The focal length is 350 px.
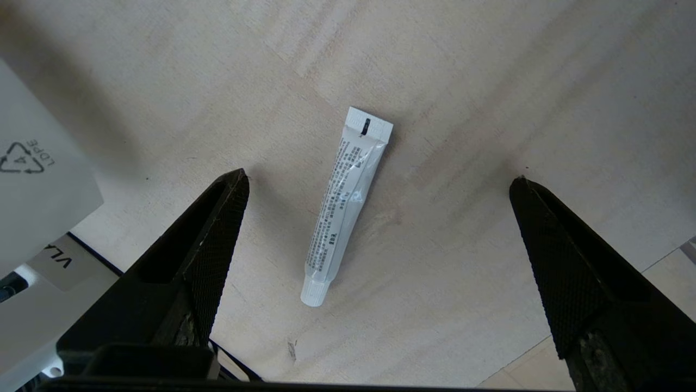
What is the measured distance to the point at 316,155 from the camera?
0.415ft

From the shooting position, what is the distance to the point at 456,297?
0.455 feet

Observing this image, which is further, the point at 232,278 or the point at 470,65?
the point at 232,278

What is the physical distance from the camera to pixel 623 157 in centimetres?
11.8

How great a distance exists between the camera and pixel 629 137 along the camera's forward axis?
116 mm

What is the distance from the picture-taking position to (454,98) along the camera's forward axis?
0.12m

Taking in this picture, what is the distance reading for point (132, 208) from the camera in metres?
0.14

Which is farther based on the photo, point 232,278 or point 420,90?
point 232,278

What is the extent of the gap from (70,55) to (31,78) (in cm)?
1.8

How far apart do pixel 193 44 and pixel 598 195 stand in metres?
0.15

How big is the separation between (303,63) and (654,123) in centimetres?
11.8

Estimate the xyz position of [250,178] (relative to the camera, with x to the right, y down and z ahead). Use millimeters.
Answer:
(-37, -6, 131)

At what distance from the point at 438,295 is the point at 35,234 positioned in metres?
0.14

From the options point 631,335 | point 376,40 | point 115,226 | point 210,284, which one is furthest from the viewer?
point 115,226

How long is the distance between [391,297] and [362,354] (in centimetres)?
3.1

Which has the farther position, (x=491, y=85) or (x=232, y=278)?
(x=232, y=278)

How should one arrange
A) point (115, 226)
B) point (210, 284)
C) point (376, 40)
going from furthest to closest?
point (115, 226), point (376, 40), point (210, 284)

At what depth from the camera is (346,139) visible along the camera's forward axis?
119mm

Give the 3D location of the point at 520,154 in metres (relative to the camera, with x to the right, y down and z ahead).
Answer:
(0.059, -0.014, 0.121)

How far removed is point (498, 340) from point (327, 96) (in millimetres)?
118

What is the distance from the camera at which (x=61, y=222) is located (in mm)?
115

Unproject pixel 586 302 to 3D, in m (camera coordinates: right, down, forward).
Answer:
(0.055, 0.025, 0.080)

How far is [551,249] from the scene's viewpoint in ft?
0.31
